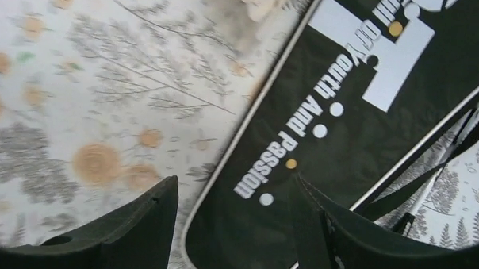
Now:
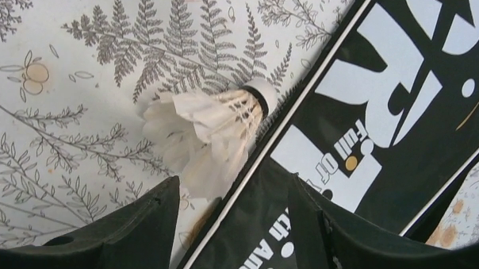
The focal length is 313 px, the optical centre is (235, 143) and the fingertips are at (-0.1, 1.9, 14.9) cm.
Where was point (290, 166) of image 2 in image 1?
[328, 32]
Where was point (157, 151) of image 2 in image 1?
[218, 29]
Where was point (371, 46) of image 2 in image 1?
out of view
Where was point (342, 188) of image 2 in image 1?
[389, 54]
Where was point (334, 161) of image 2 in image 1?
[375, 27]
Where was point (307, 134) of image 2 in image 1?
[342, 3]
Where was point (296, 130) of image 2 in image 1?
[331, 0]
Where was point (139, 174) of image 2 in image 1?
[207, 47]
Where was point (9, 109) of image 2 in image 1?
[125, 5]
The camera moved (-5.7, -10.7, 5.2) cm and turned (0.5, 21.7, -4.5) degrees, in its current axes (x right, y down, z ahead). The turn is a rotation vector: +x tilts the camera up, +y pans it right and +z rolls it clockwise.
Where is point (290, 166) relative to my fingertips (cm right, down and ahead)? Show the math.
Same point in image 1: (328, 32)
Lens distortion: small
Without the rotation = (328, 32) rotated by (-0.5, -21.7, 4.5) degrees = (215, 42)
Parallax in y = 42 - 166 = -124 px
Pixels from centre = 42 - 143 = -101 px
Depth = (focal length * move down - pixels from centre * move ahead) / parallax = (313 * (-10.7) - (-101) * 5.2) / (-124) = (-3349.1 - (-525.2)) / (-124) = -2823.9 / (-124) = 22.8 cm
Right of the camera = (x - centre x) * depth / focal length = (290 - 235) * 22.8 / 313 = 4.0 cm
Down from the camera = (y - centre y) * depth / focal length = (166 - 143) * 22.8 / 313 = 1.7 cm
Offset = (right, down, depth) - fingertips = (4.0, 1.7, 22.8) - (-0.1, 1.9, 14.9) = (4.1, -0.2, 7.9) cm
Between the fingers? no
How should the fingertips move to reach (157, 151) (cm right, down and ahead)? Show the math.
Same point in image 1: (218, 29)
Lens distortion: small
Without the rotation = (218, 29) rotated by (-0.5, -21.7, 4.5) degrees = (101, 16)
Parallax in y = 16 - 151 = -135 px
Pixels from centre = 16 - 143 = -127 px
Depth = (focal length * move down - pixels from centre * move ahead) / parallax = (313 * (-10.7) - (-127) * 5.2) / (-135) = (-3349.1 - (-660.4)) / (-135) = -2688.7 / (-135) = 19.9 cm
Right of the camera = (x - centre x) * depth / focal length = (157 - 235) * 19.9 / 313 = -5.0 cm
Down from the camera = (y - centre y) * depth / focal length = (151 - 143) * 19.9 / 313 = 0.5 cm
Offset = (right, down, depth) - fingertips = (-5.0, 0.5, 19.9) - (-0.1, 1.9, 14.9) = (-4.9, -1.4, 5.0) cm
Between the fingers? no
